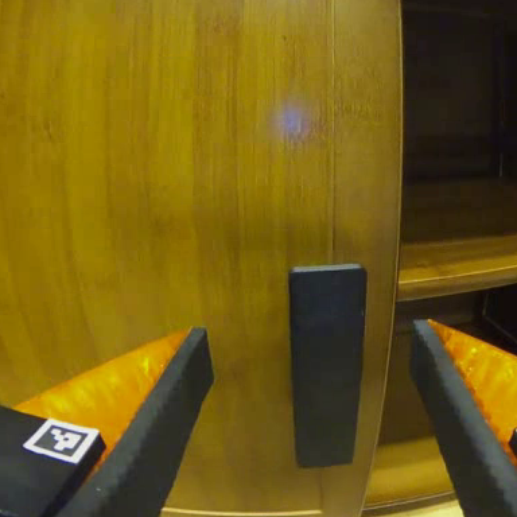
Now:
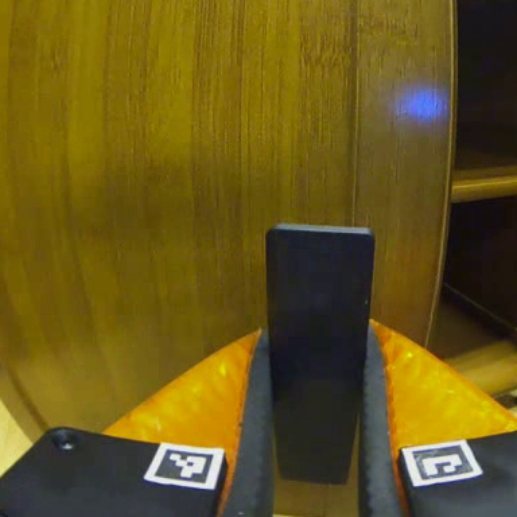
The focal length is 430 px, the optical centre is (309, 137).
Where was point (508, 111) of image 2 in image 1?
out of view
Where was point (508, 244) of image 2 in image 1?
out of view
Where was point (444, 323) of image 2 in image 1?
hidden
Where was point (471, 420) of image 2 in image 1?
on the gripper
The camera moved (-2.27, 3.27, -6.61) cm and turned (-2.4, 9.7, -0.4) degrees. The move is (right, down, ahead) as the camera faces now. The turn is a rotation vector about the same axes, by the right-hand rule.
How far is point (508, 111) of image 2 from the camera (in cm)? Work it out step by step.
In image 1: out of view, so can't triangulate
Depth ≈ 49.5 cm
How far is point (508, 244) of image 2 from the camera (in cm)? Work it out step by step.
In image 1: out of view, so can't triangulate
Depth ≈ 49.3 cm
